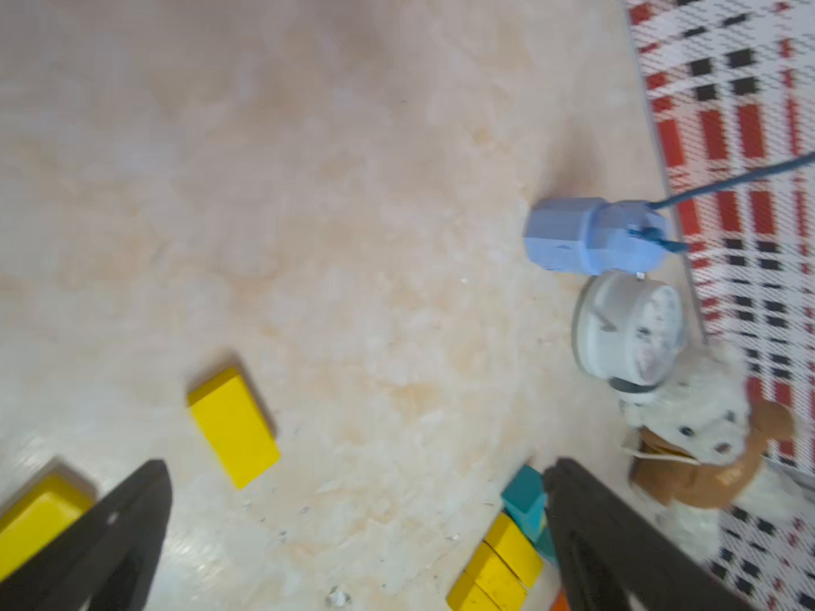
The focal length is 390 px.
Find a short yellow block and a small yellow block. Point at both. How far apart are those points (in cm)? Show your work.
Short yellow block: at (487, 569), depth ≈ 35.7 cm
Small yellow block: at (223, 404), depth ≈ 21.7 cm
Gap across the image ≈ 27.2 cm
Depth gap = 35.7 - 21.7 = 14.0 cm
Straight-line distance = sqrt(gap across the image^2 + depth gap^2) = sqrt(27.2^2 + 14.0^2) = 30.6 cm
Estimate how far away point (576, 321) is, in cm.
41.2
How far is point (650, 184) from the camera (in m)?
0.460
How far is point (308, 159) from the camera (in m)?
0.242
